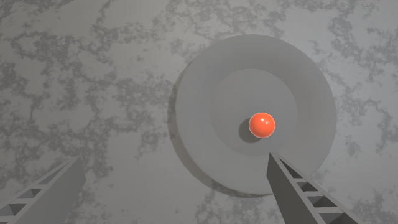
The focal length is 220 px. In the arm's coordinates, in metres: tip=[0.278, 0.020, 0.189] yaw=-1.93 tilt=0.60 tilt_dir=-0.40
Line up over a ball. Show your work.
Ball: at (262, 125)
Where the gripper would land if lowered vertically: (185, 158)
Error right in the picture ~ 0.115 m
Error up in the picture ~ 0.045 m
Picture right, in the arm's axes = (cos(yaw), sin(yaw)) = (cos(-1.93), sin(-1.93)) = (-0.352, -0.936)
Picture up, in the arm's axes = (-sin(yaw), cos(yaw)) = (0.936, -0.352)
Move = error right * picture right + error up * picture up = 0.115 * (-0.352, -0.936) + 0.045 * (0.936, -0.352) = (0.002, -0.123) m
Target = tip + move = (0.278, 0.020) + (0.002, -0.123) = (0.280, -0.103) m
Distance to move = sqrt(0.002**2 + (-0.123)**2) = 0.123 m
Lined up already (within 0.02 m)? 0.123 >= 0.02, so no
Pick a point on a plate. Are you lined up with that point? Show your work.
Plate: at (247, 91)
Where the gripper would land if lowered vertically: (185, 158)
Error right in the picture ~ 0.108 m
Error up in the picture ~ 0.110 m
Picture right, in the arm's axes = (cos(yaw), sin(yaw)) = (cos(-1.93), sin(-1.93)) = (-0.352, -0.936)
Picture up, in the arm's axes = (-sin(yaw), cos(yaw)) = (0.936, -0.352)
Move = error right * picture right + error up * picture up = 0.108 * (-0.352, -0.936) + 0.110 * (0.936, -0.352) = (0.065, -0.140) m
Target = tip + move = (0.278, 0.020) + (0.065, -0.140) = (0.343, -0.120) m
Distance to move = sqrt(0.065**2 + (-0.140)**2) = 0.154 m
Lined up (within 0.02 m)? 0.154 >= 0.02, so no
